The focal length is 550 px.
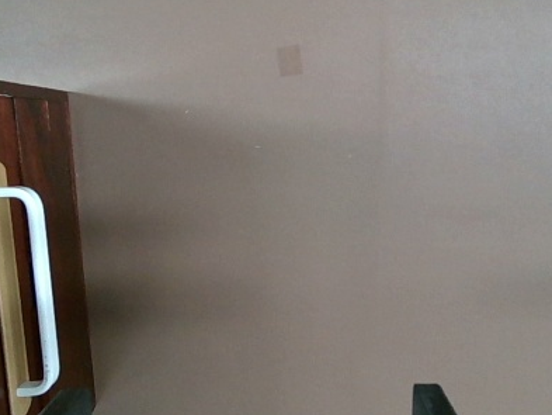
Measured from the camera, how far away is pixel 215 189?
576 mm

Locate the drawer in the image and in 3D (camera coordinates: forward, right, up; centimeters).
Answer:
(45, 152), at (51.3, -21.5, 5.1)

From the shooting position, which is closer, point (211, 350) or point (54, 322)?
point (54, 322)

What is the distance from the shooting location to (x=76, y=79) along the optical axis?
56.2 centimetres

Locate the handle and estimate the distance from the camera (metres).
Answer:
(42,286), 0.456 metres

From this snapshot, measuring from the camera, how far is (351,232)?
1.903 ft

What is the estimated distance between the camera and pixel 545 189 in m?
0.567

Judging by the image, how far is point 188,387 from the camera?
0.613m

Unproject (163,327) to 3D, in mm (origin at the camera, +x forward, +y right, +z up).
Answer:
(603, -123, -131)

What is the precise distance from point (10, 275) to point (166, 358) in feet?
0.733

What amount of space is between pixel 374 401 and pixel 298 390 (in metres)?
0.086

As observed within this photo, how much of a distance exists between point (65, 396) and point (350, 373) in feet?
1.661

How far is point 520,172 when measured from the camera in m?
0.565

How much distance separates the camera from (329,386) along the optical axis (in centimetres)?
60.9

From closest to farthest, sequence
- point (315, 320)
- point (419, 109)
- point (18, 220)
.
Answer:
point (18, 220), point (419, 109), point (315, 320)

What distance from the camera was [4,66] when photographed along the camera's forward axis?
1.843 feet

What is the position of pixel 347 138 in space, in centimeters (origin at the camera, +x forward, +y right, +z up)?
(56.4, 7.5, 7.2)

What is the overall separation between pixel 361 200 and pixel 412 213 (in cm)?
5.6

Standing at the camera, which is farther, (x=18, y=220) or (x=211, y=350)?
(x=211, y=350)
